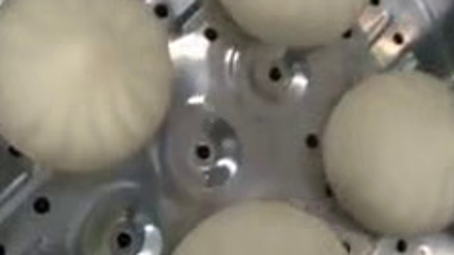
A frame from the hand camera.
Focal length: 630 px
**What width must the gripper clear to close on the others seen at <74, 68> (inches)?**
2.8 inches

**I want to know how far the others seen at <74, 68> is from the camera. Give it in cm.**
21.2 centimetres

